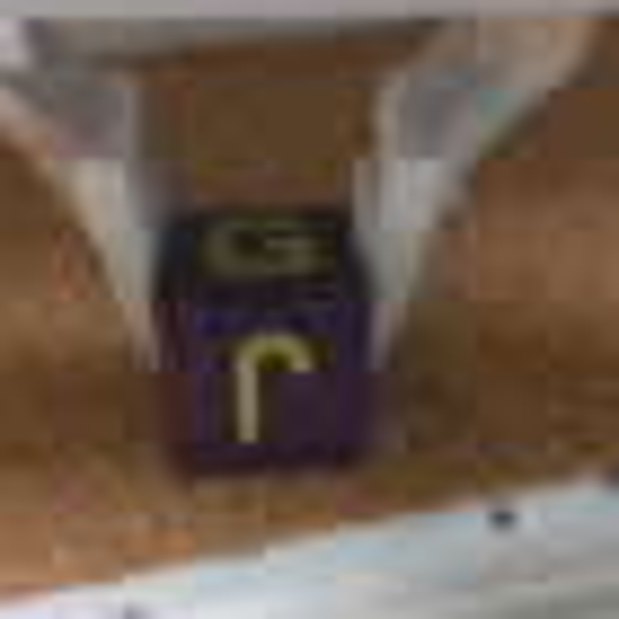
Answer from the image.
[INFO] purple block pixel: 269,366
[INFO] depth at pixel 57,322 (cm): 20.8
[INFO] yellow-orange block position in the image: yellow-orange block not found
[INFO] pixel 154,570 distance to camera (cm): 14.8
